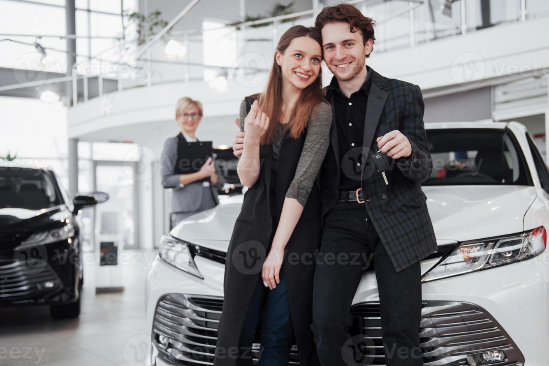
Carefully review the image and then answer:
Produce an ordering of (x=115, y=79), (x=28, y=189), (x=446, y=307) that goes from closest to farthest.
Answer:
(x=446, y=307)
(x=28, y=189)
(x=115, y=79)

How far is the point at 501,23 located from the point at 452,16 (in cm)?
75

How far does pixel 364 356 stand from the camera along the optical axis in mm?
1849

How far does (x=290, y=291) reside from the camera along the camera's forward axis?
6.15ft

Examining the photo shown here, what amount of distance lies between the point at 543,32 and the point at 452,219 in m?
5.38

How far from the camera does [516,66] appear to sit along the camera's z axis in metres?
6.55

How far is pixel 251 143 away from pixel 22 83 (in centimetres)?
1325

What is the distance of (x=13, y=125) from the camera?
13298 mm

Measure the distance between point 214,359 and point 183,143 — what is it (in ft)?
6.49

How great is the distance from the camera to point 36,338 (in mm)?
3899

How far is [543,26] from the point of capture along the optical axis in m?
6.32

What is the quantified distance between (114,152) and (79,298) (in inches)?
442

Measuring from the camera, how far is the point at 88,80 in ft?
44.3

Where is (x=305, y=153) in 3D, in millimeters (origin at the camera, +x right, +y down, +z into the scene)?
(108, -105, 1888)

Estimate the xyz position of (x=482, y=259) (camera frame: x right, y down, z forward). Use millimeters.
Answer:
(711, 263, 1846)

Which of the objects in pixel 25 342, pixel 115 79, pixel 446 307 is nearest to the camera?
pixel 446 307

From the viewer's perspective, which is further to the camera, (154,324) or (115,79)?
(115,79)

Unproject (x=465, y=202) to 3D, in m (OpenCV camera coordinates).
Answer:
(0.76, 0.08, 2.13)

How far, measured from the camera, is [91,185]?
1485 centimetres

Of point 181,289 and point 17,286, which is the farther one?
point 17,286

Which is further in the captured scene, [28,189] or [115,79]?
[115,79]

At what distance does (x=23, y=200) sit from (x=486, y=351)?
4.04 m

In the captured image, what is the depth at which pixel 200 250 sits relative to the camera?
217 centimetres
